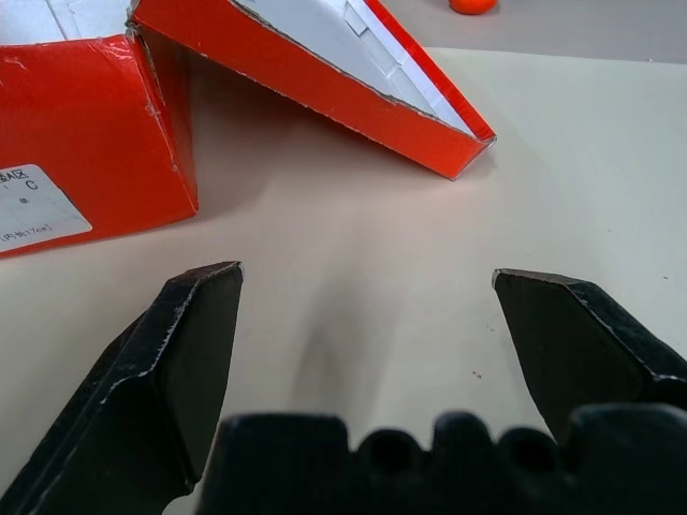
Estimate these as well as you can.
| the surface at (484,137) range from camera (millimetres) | 187 |
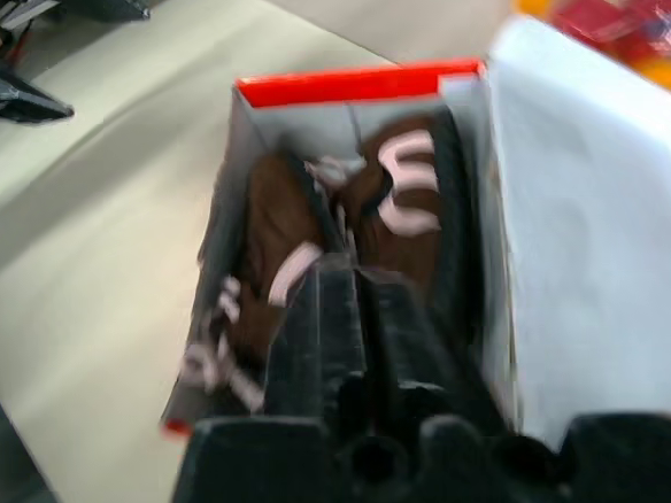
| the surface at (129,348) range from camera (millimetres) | 307 |
